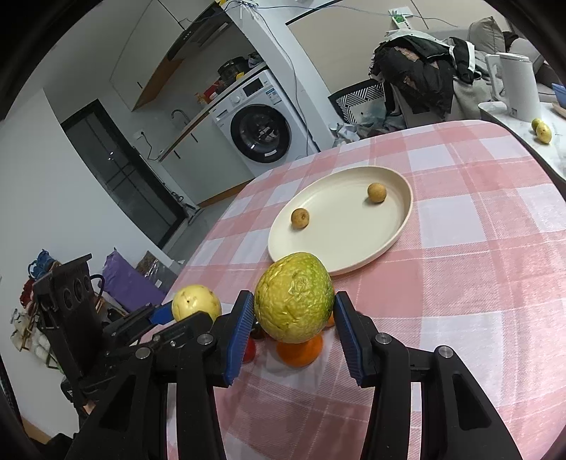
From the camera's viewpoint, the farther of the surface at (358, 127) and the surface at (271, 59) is the surface at (358, 127).
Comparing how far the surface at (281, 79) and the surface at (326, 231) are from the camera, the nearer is the surface at (326, 231).
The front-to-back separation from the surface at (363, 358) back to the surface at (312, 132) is 50.4 inches.
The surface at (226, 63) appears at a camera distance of 50.5 inches.
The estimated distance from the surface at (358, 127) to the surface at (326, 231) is 55.6 inches.
